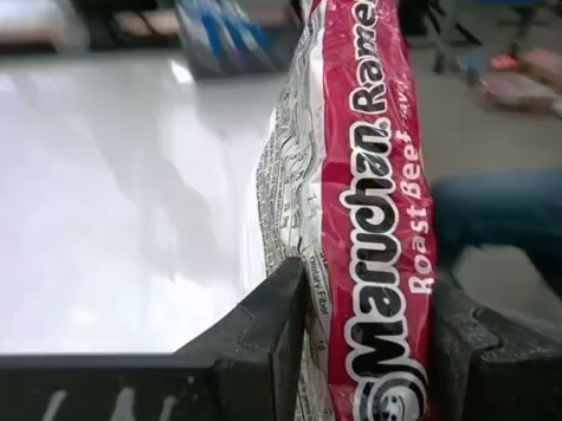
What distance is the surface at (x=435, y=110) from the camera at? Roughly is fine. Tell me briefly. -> That's 2.24m.
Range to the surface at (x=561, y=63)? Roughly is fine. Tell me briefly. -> Roughly 2.43m.
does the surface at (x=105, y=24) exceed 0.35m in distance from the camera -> yes
